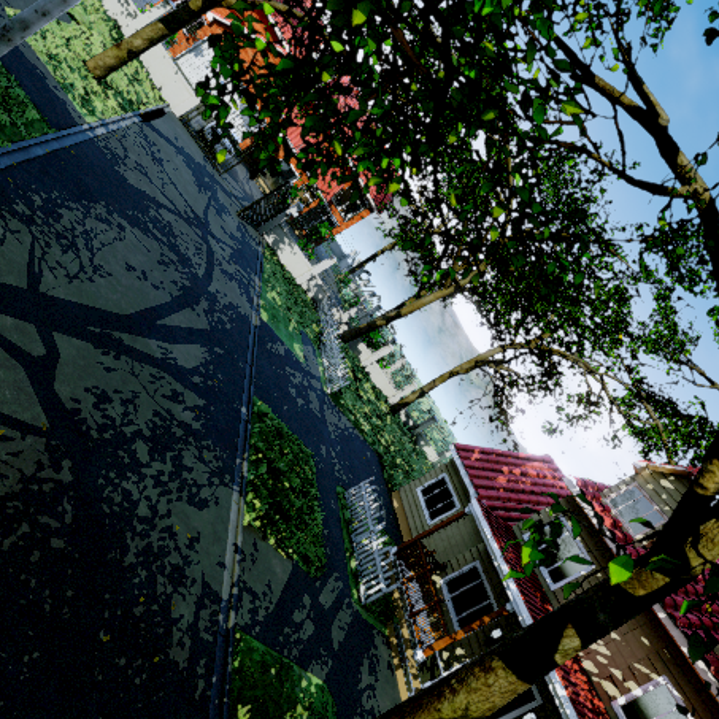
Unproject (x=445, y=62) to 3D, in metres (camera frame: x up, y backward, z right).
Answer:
(1.92, -3.28, 0.57)

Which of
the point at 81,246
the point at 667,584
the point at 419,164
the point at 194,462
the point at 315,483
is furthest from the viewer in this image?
the point at 315,483

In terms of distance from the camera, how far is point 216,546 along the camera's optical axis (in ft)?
29.2

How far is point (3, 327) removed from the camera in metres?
7.37

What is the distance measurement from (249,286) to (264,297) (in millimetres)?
1098

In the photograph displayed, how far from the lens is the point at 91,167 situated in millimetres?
12747

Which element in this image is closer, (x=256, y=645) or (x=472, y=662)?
(x=472, y=662)

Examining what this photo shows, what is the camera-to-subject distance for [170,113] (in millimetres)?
23342

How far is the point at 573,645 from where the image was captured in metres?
6.59

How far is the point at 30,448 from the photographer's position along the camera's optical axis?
261 inches

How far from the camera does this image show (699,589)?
12.6 metres

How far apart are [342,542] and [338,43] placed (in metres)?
12.2

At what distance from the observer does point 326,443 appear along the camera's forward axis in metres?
17.2

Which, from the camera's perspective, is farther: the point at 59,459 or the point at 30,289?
the point at 30,289

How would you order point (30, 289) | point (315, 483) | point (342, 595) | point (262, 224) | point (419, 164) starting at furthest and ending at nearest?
1. point (262, 224)
2. point (315, 483)
3. point (342, 595)
4. point (30, 289)
5. point (419, 164)

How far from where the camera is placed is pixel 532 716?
11524 millimetres

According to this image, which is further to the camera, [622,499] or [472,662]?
[622,499]

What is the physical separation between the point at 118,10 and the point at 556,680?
27909 millimetres

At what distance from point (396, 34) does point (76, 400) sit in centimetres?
670

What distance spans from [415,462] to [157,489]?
22.1 metres

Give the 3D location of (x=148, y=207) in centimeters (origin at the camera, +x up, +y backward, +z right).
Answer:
(418, -1467, -574)

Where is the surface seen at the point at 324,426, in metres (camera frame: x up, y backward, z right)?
(-2.37, -18.11, -1.17)

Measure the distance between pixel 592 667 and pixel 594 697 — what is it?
2.91ft
